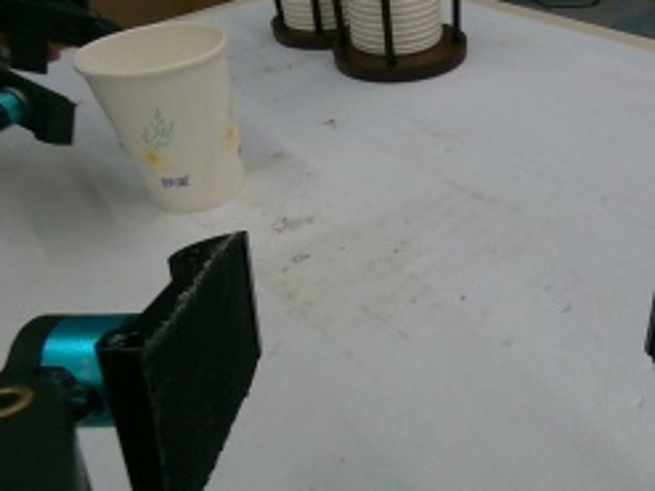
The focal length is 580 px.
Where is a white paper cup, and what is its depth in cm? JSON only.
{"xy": [160, 49], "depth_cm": 30.5}
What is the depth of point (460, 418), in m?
0.206
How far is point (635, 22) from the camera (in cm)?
226.2
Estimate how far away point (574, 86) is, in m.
0.402
